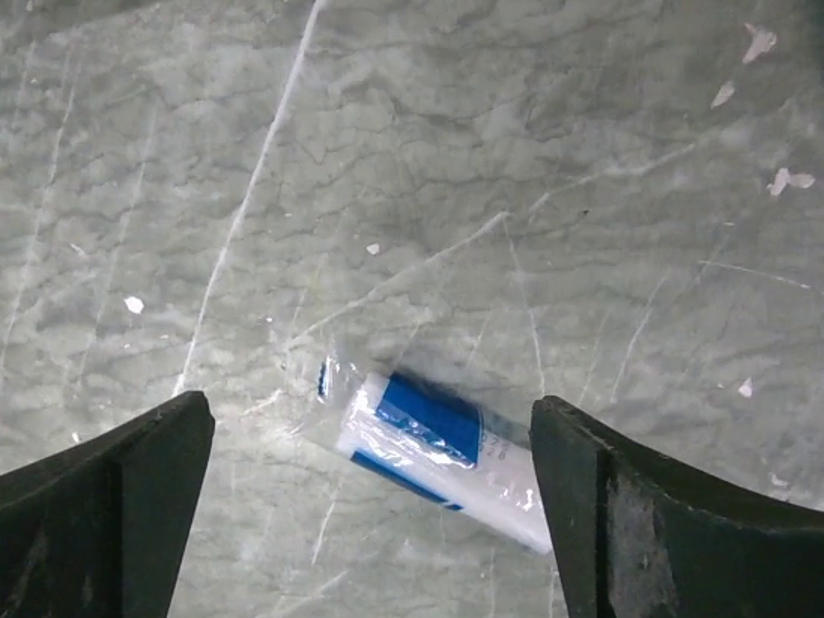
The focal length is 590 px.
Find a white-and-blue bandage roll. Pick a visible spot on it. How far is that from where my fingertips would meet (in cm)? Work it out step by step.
Where the fingertips would meet: pixel (380, 399), depth: about 14.9 cm
White-and-blue bandage roll: pixel (409, 433), depth: about 19.1 cm
Forward = object depth - fingertip depth = 19.1 - 14.9 = 4.2 cm
Right of the fingertips: about 0.8 cm
Down from the fingertips: about 1.6 cm
Total distance = sqrt(forward^2 + right^2 + down^2) = sqrt(4.2^2 + 0.8^2 + 1.6^2) = 4.6 cm
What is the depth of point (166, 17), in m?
0.20
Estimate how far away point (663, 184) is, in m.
0.18
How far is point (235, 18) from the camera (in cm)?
19.5
